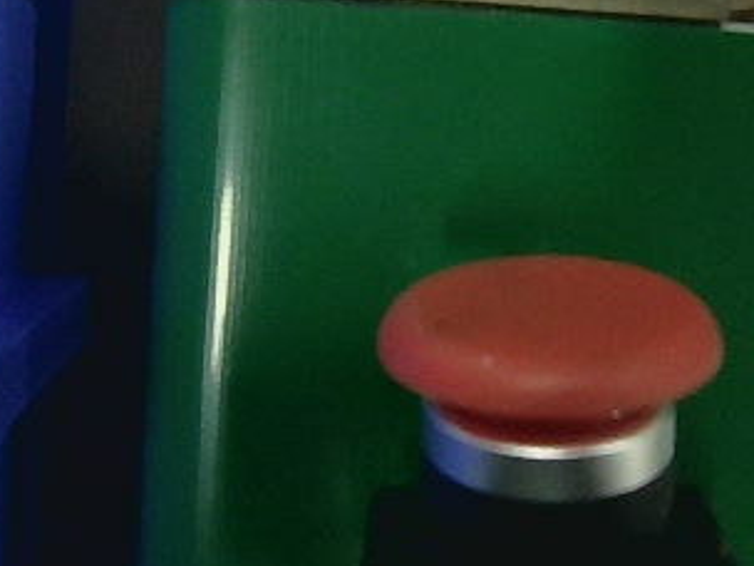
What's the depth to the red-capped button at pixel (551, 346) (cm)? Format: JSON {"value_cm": 13.2}
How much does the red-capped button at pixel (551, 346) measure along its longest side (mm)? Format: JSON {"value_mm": 41}
